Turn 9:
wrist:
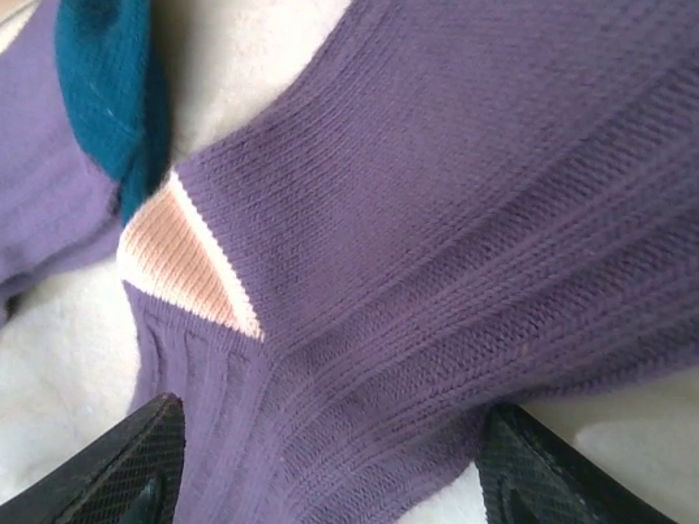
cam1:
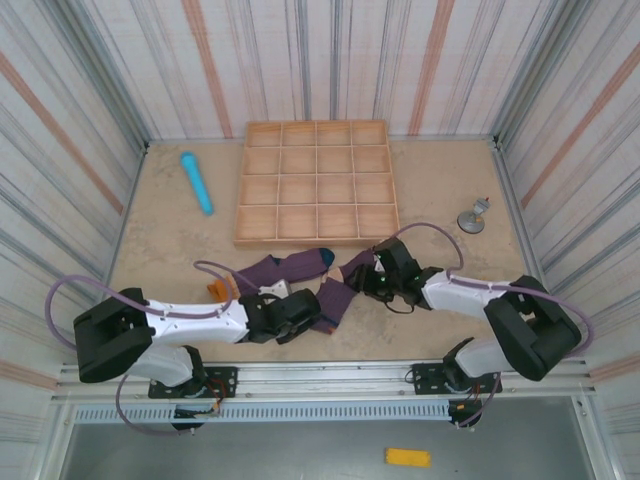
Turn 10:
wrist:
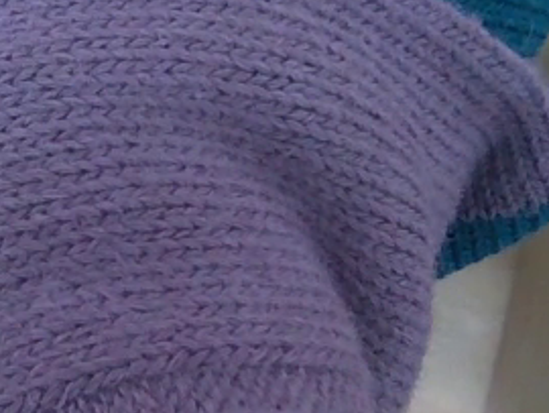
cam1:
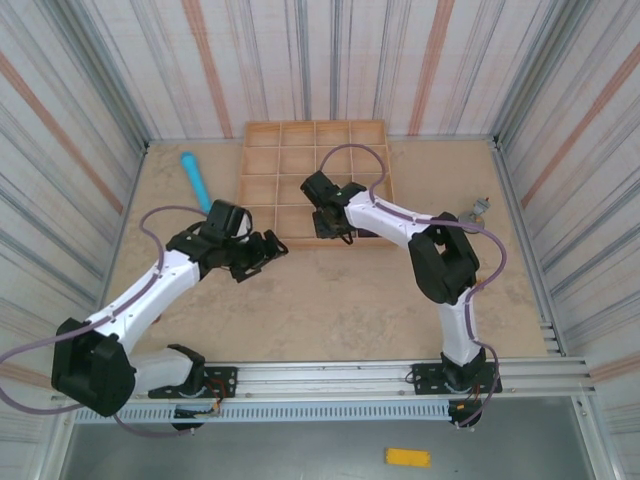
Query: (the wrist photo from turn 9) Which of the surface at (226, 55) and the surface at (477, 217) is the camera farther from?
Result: the surface at (226, 55)
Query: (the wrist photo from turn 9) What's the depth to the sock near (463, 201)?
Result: 0.085 m
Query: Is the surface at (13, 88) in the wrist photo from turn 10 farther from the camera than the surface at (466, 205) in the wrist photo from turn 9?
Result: nope
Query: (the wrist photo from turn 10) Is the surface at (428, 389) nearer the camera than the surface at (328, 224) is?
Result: nope
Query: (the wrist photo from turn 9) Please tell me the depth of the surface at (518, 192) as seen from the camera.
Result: 0.078 m
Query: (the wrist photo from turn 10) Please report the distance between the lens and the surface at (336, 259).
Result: 0.069 m
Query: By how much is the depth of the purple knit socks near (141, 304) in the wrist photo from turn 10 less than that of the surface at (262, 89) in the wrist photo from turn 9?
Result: 0.063 m
